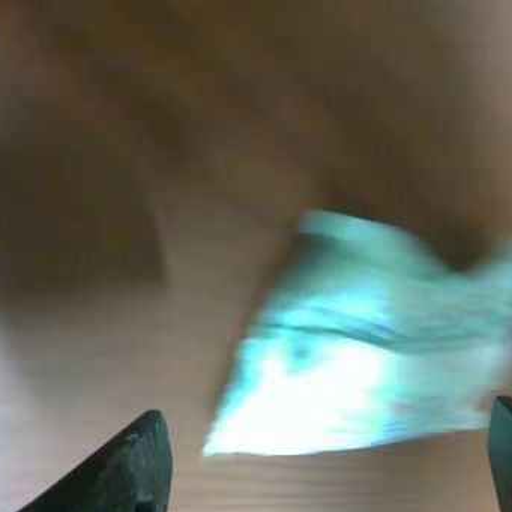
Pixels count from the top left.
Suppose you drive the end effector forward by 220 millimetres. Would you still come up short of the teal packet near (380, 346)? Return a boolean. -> false
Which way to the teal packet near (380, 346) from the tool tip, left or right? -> Right, judging by the image.
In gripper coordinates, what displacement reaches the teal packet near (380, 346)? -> Go 24 millimetres to the right, 39 millimetres down and 94 millimetres forward.
